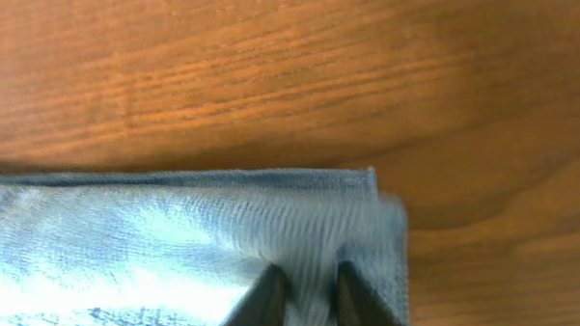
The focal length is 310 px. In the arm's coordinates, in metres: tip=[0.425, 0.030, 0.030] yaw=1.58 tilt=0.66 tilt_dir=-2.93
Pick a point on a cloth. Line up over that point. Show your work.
Cloth: at (138, 251)
Going straight down, the gripper lands at: (313, 280)
Gap right in the picture: about -0.075 m
Gap up in the picture: about 0.009 m
Picture right, in the arm's axes = (cos(yaw), sin(yaw)) = (cos(1.58), sin(1.58)) = (-0.009, 1.000)
Picture up, in the arm's axes = (-sin(yaw), cos(yaw)) = (-1.000, -0.009)
Move = gap right * picture right + gap up * picture up = -0.075 * (-0.009, 1.000) + 0.009 * (-1.000, -0.009) = (-0.008, -0.075) m
Goal = tip + move = (0.425, 0.030) + (-0.008, -0.075) = (0.417, -0.045) m
Distance to move = sqrt((-0.008)^2 + (-0.075)^2) = 0.075 m
Lined up already (within 0.02 m)? 0.075 >= 0.02, so no
